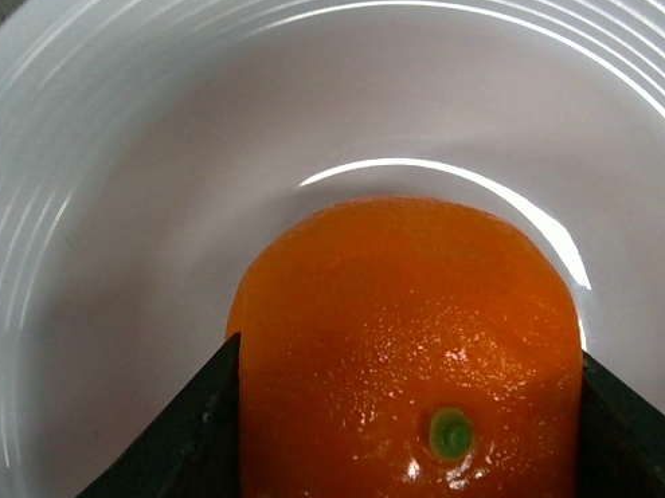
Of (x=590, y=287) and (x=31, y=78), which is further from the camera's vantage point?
(x=590, y=287)

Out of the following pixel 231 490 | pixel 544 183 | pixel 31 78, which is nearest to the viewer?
pixel 231 490

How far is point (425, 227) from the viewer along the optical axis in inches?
3.41

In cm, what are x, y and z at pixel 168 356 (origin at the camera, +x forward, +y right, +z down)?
(13.1, -4.0, 2.6)

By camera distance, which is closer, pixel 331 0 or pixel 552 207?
pixel 331 0

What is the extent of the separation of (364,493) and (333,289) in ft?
0.10

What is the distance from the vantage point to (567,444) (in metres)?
0.08

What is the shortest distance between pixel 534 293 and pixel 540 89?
2.39 inches

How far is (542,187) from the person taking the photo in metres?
0.14

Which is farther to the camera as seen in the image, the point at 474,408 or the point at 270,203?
the point at 270,203

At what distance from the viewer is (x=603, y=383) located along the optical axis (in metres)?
0.08

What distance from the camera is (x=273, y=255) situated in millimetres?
93

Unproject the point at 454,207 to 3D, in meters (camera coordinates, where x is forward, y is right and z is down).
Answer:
(0.093, 0.021, -0.007)

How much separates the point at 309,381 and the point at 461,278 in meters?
0.03

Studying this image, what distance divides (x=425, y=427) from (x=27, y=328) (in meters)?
0.08

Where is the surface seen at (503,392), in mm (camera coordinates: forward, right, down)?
(77, 25, 21)

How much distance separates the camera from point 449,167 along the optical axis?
0.455ft

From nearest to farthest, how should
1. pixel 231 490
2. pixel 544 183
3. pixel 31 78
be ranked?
pixel 231 490 → pixel 31 78 → pixel 544 183

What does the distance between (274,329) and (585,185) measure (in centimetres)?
9.1

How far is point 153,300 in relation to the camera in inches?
5.08

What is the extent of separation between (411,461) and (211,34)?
91 millimetres

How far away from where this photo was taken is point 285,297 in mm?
85

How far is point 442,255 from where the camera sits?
0.272 feet
